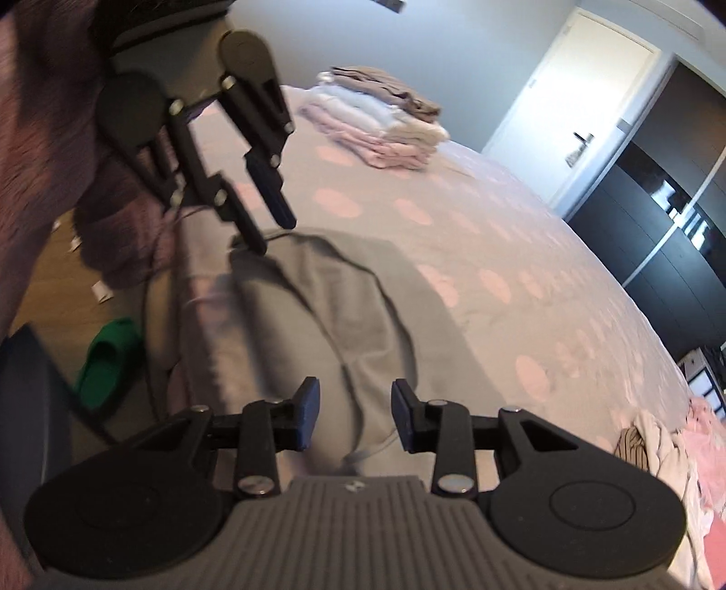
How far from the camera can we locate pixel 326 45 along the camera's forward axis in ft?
4.79

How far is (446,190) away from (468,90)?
75.37 inches

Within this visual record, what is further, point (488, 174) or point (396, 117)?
point (488, 174)

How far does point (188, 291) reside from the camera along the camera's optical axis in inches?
11.07

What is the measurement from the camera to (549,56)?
1.93 metres

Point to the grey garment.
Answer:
(344, 317)

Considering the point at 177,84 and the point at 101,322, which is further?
the point at 101,322

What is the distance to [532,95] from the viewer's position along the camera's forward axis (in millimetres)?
2154

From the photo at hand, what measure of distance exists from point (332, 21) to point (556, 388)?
192.8 cm

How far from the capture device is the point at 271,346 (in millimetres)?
253

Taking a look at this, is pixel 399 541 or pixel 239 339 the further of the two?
pixel 239 339

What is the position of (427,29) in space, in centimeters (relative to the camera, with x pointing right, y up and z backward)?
(40.7, 168.0, -155.0)

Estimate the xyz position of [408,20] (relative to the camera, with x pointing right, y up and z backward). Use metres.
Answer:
(0.279, 1.667, -1.469)

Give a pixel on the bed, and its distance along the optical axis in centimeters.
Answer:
(521, 253), 71.0 centimeters

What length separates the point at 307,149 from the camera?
0.56 meters

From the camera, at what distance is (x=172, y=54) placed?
4.94 inches

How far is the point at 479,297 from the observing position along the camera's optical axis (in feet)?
1.53

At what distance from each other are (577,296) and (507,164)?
2189 millimetres

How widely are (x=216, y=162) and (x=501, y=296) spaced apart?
468 millimetres
